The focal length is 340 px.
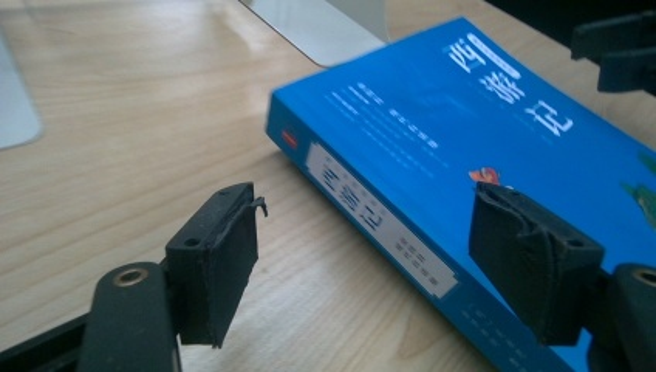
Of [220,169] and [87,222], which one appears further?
[220,169]

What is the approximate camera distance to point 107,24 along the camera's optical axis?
243 millimetres

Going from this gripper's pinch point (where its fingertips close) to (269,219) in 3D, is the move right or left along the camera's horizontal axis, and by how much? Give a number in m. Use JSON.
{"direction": "left", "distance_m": 0.039}

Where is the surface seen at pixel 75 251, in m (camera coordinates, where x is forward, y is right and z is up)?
(0.140, -0.106, -0.028)

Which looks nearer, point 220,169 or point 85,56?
point 220,169

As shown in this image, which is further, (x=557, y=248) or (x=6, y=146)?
(x=6, y=146)

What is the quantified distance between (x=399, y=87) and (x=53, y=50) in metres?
0.221

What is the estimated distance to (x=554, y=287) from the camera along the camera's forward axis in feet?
0.216

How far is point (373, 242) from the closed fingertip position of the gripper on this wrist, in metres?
0.044

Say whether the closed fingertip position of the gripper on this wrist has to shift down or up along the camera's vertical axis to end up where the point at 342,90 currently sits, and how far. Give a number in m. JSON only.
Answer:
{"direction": "up", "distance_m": 0.058}

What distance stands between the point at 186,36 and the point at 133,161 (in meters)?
0.130

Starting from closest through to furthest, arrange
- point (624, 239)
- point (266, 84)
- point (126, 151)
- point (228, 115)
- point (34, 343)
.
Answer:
point (34, 343), point (624, 239), point (126, 151), point (228, 115), point (266, 84)

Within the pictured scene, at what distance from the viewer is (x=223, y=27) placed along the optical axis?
0.902ft

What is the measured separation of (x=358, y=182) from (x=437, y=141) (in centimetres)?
4.9

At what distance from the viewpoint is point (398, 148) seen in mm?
157

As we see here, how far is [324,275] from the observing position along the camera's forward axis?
6.22 inches

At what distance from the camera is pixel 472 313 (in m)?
0.130

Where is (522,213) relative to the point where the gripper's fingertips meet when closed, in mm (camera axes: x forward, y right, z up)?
(-37, 35, 1)

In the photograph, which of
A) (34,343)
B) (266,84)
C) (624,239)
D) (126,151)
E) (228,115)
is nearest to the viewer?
(34,343)

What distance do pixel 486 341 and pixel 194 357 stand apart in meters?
0.113

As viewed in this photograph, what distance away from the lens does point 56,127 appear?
6.95 inches

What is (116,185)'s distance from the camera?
163 mm

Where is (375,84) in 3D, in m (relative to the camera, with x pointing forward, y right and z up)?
(0.186, 0.026, 0.056)

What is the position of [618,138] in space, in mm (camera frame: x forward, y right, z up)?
(202, 176, 29)

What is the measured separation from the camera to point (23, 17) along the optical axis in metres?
0.227

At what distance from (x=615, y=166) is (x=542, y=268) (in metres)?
0.163

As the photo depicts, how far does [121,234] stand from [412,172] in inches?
5.20
